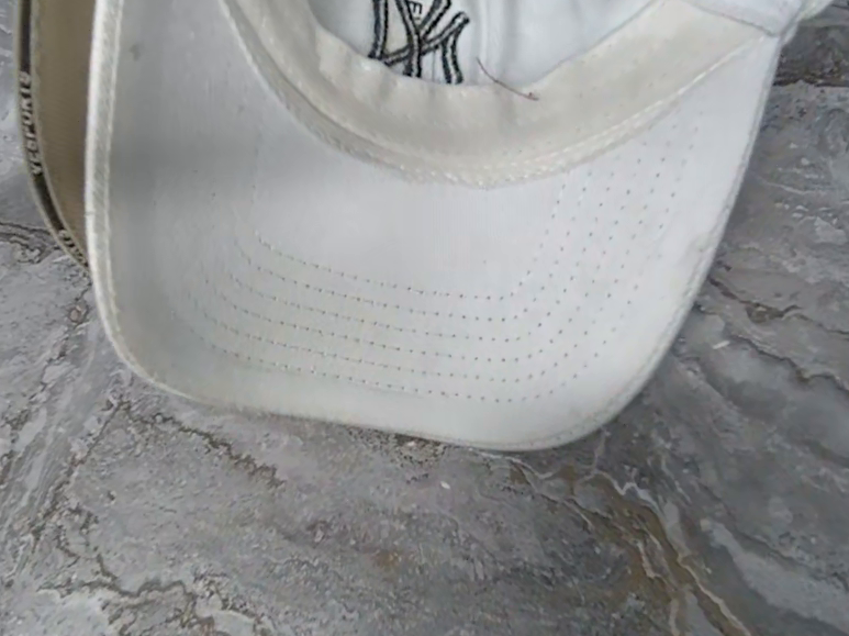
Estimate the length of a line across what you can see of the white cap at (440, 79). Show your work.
Physical span ≈ 19.2 cm
Edges: (22, 79), (771, 79)
Span in the image = 771 - 22 = 749 px
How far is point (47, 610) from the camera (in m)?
0.26
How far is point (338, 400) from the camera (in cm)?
23.7
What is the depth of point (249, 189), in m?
0.20
